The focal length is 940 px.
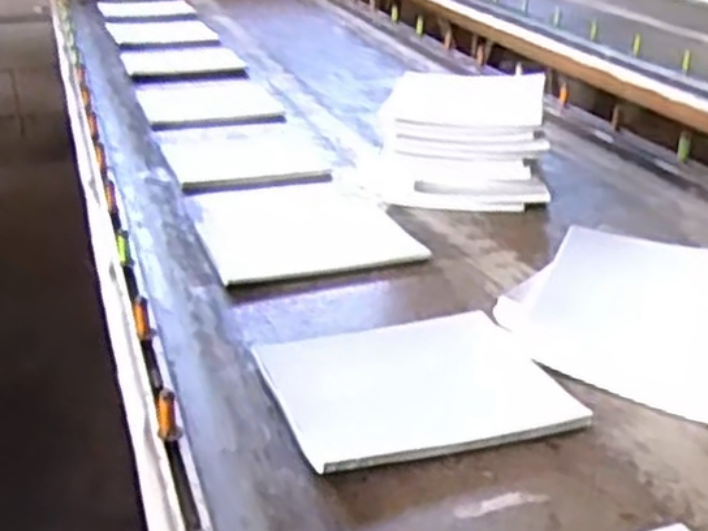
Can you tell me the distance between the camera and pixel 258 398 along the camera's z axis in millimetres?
935

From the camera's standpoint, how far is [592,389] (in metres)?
0.946

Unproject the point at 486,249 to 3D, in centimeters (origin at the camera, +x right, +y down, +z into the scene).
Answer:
(17.6, -2.2, 125.7)

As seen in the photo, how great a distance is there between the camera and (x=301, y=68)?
2302 millimetres

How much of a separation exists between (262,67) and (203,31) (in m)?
0.435

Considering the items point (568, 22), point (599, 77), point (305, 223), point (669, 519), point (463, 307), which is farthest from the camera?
point (568, 22)

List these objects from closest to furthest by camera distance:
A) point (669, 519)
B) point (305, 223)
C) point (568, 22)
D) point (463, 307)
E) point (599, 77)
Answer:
point (669, 519)
point (463, 307)
point (305, 223)
point (599, 77)
point (568, 22)

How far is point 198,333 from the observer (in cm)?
105.7

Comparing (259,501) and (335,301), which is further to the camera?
(335,301)

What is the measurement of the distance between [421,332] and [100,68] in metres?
1.498

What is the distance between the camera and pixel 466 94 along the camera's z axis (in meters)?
1.395

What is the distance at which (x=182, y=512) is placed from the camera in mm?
723

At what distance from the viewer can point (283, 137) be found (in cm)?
177.7

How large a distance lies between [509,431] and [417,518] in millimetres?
148

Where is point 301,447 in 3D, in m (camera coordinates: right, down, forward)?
(-0.048, 0.165, 0.855)

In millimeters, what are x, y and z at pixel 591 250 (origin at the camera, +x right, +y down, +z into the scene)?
(269, -17, 1073)

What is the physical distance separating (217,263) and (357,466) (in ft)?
1.564

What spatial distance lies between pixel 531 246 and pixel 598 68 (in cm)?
114.4

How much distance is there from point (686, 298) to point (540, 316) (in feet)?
0.505

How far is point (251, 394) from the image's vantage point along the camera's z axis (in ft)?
3.088

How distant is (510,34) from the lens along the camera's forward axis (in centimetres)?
267.2

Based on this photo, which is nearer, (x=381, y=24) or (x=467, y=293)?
(x=467, y=293)

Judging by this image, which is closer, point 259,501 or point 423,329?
point 259,501
